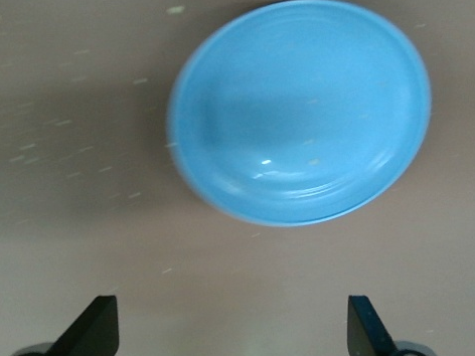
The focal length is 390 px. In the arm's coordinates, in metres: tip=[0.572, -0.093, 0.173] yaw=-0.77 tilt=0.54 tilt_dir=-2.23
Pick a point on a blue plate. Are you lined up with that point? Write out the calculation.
Blue plate: pixel (299, 109)
Where the gripper would land: (228, 103)
Offset right in the picture ≈ 0.057 m
Offset up in the picture ≈ -0.009 m
Picture right, in the arm's axes = (cos(yaw), sin(yaw)) = (cos(-0.77), sin(-0.77)) = (0.718, -0.696)
Picture up, in the arm's axes = (-sin(yaw), cos(yaw)) = (0.696, 0.718)
Move = offset right · picture right + offset up · picture up = 0.057 · (0.718, -0.696) + (-0.009) · (0.696, 0.718) = (0.035, -0.046) m
Goal = tip + move = (0.572, -0.093) + (0.035, -0.046) = (0.607, -0.139) m
Distance to move = √(0.035² + (-0.046)²) = 0.058 m
Lined up (within 0.02 m)? 0.058 ≥ 0.02, so no
